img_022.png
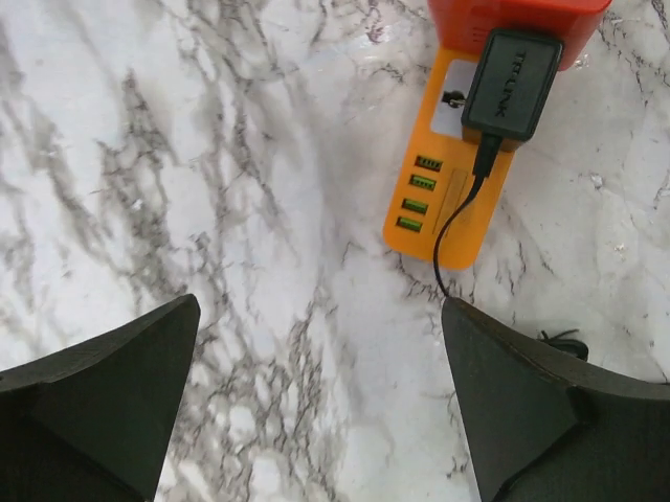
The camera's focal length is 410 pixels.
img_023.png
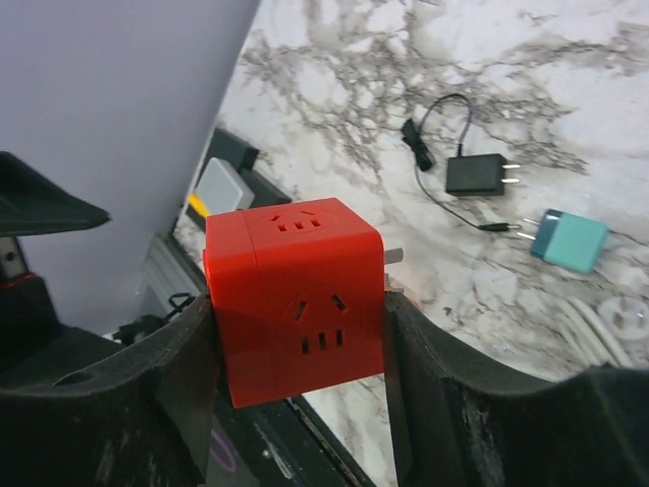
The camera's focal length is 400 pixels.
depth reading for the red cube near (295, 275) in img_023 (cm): 12.6
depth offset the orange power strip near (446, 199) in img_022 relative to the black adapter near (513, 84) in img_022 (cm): 5.9
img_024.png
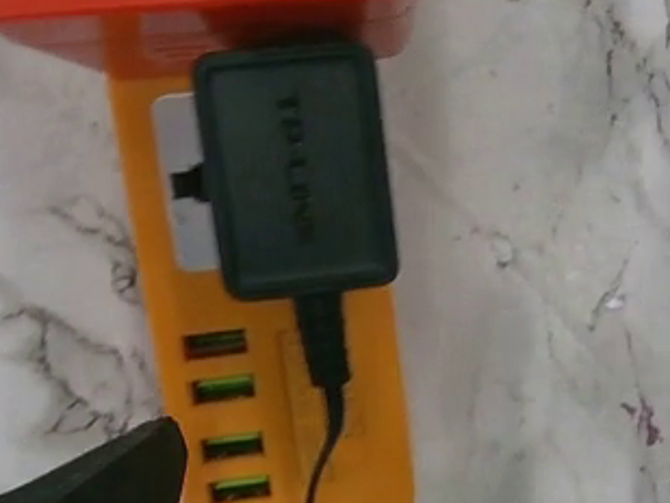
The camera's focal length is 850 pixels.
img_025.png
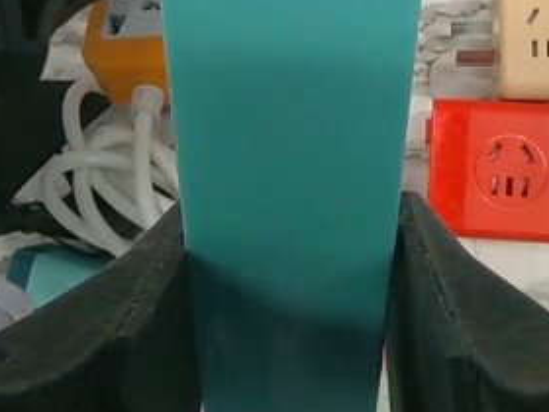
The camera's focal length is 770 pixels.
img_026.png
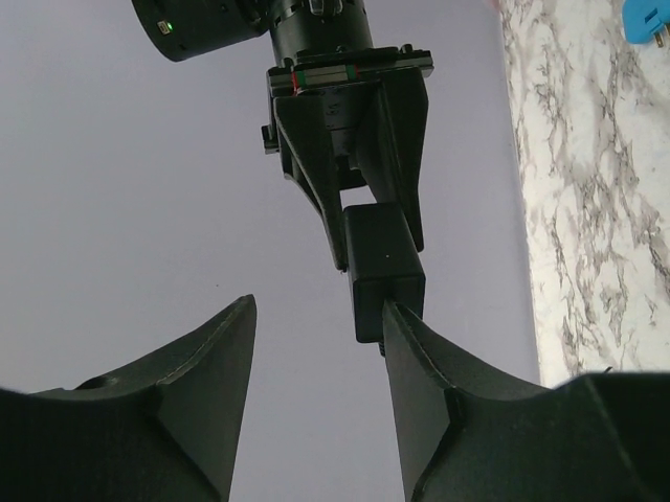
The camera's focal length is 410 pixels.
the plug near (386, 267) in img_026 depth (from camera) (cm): 14.5
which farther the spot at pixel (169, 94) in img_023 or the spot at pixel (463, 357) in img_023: spot at pixel (169, 94) in img_023
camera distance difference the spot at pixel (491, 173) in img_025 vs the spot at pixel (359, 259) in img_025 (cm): 20.6
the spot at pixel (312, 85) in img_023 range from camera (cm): 54.3
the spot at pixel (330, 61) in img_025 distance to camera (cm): 9.4
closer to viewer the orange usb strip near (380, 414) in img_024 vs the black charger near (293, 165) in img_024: black charger
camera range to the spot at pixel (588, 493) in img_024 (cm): 20.9
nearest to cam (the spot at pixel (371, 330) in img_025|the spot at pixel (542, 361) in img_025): spot at pixel (542, 361) in img_025
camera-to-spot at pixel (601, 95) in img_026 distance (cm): 49.3
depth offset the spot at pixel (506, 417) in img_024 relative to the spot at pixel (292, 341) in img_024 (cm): 3.3
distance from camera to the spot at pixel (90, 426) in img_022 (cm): 8.4
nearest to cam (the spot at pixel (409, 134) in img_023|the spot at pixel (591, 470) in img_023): spot at pixel (591, 470) in img_023
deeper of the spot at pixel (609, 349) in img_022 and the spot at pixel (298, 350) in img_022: spot at pixel (298, 350) in img_022
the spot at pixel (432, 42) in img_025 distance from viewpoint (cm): 38.2
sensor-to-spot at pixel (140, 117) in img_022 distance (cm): 28.2
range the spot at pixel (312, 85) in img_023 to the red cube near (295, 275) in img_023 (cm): 47.6
